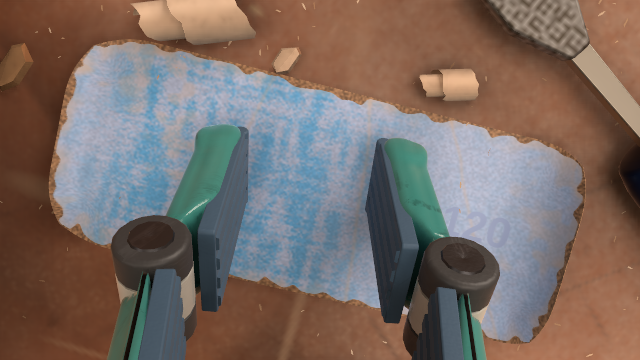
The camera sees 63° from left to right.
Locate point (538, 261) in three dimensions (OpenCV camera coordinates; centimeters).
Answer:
(6.3, 2.4, 15.2)

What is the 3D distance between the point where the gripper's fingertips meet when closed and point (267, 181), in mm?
23

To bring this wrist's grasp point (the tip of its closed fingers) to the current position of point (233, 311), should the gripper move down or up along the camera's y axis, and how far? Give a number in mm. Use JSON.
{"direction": "down", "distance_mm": 35}

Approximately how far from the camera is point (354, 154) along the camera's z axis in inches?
6.10

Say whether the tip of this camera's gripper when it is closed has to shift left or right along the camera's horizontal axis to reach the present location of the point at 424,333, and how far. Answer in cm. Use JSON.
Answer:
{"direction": "right", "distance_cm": 2.3}

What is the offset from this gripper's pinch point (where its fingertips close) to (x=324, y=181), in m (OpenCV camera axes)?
(0.004, -0.005, 0.019)

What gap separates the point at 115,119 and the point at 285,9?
0.06m

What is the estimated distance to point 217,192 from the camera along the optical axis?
4.54 inches

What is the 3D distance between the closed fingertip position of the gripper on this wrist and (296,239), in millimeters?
25

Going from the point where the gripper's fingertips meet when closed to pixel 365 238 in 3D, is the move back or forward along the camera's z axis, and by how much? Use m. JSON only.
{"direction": "forward", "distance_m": 0.022}

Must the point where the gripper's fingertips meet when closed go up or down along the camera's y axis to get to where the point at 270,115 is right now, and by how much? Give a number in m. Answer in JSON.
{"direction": "up", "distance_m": 0.024}

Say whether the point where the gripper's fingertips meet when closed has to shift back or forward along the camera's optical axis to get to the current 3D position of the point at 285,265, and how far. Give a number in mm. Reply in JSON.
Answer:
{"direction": "forward", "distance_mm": 22}

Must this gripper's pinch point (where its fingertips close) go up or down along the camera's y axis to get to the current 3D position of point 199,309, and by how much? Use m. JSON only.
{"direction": "down", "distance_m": 0.034}

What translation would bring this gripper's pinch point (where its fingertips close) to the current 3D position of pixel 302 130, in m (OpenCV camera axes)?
(-0.002, -0.020, 0.017)

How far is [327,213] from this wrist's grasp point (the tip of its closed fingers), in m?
0.02

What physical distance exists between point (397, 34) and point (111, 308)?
0.387 ft

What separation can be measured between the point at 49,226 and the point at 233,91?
6.8 centimetres

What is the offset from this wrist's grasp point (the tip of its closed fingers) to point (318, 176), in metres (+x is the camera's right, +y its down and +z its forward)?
(0.003, -0.006, 0.019)

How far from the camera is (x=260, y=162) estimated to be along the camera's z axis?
0.15m

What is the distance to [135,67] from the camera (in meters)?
0.15
